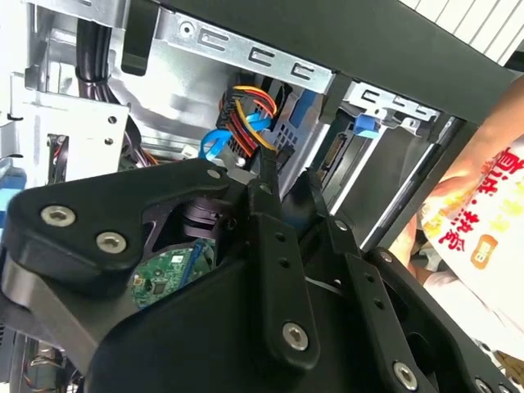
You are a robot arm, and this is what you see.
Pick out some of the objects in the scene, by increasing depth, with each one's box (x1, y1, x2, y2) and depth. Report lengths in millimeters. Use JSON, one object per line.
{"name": "black cable bundle", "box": [76, 19, 151, 166], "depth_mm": 129}
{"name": "blue plastic clip", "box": [354, 114, 379, 139], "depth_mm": 199}
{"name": "blue flat cable", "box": [199, 113, 271, 160], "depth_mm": 237}
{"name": "green circuit board", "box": [131, 248, 193, 308], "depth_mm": 413}

